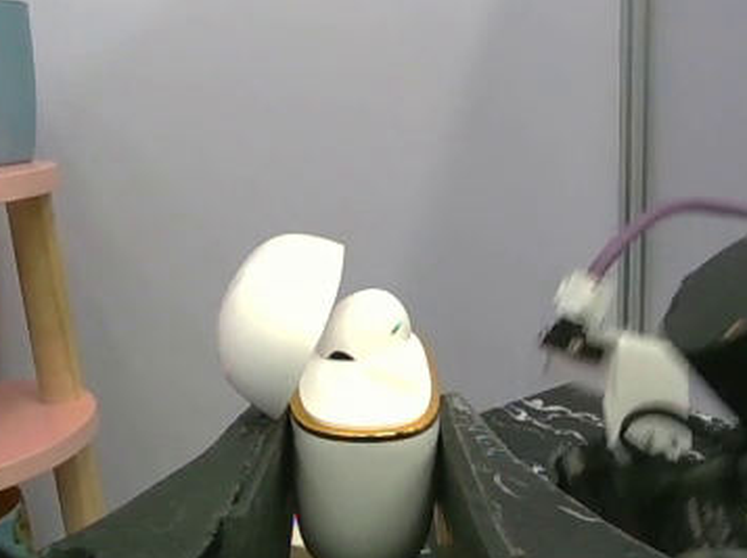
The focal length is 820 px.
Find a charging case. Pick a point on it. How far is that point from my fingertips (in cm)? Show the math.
Where the fingertips would meet: at (362, 410), depth ≈ 14.9 cm
Charging case: at (363, 412), depth ≈ 11.4 cm
Forward = object depth - fingertip depth = 11.4 - 14.9 = -3.5 cm
Right of the fingertips ≈ 0.0 cm
Down from the fingertips ≈ -0.4 cm
Total distance = √(forward² + right² + down²) = √((-3.5)² + 0.0² + (-0.4)²) = 3.5 cm
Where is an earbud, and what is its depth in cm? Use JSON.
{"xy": [367, 322], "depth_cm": 12.4}
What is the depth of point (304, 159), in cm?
80.1
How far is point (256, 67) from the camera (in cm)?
75.4
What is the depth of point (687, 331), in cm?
25.0
